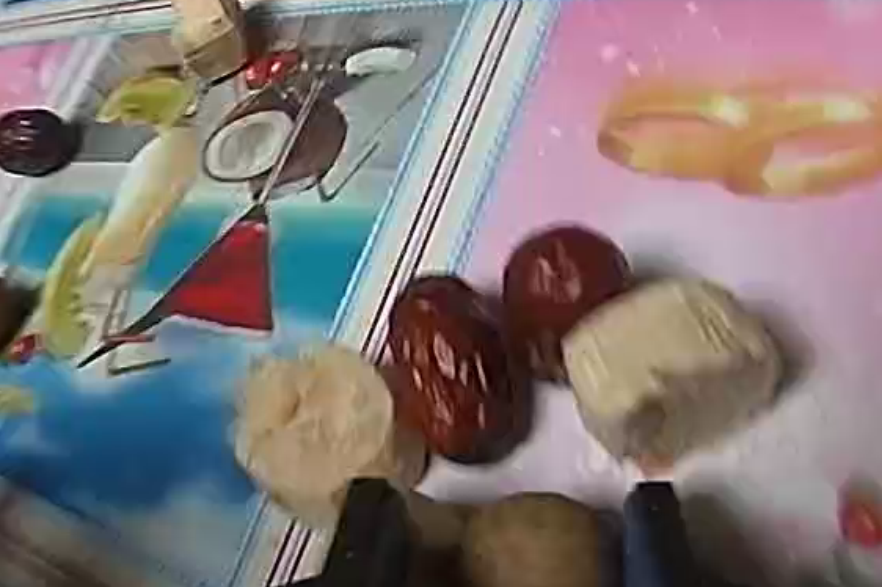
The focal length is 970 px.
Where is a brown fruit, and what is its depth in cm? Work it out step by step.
Pixel: (562, 270)
Endpoints: (514, 350), (594, 232)
Span in pixels = sqrt((594 - 514)^2 + (350 - 232)^2) = 143 px
True span: about 2.0 cm
Distance = focal length * true span / span in pixels = 970 * 2.0 / 143 = 13.6 cm
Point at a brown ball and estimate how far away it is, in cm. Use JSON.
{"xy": [535, 554], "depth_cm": 11.3}
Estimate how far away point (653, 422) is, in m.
0.119
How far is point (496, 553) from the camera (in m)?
0.114
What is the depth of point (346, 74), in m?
0.206
